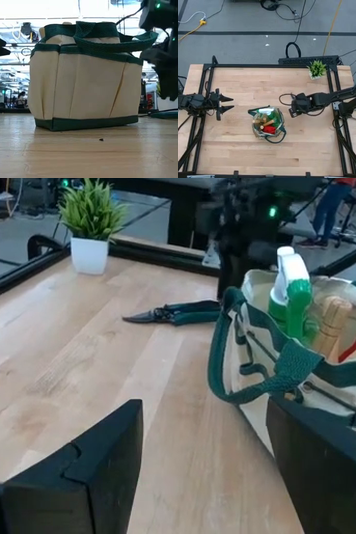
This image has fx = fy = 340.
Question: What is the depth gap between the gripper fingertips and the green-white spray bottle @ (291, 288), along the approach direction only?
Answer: 12.7 centimetres

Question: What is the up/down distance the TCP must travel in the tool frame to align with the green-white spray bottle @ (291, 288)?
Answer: Up: 1.8 centimetres

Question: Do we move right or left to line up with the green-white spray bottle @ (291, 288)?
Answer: Right

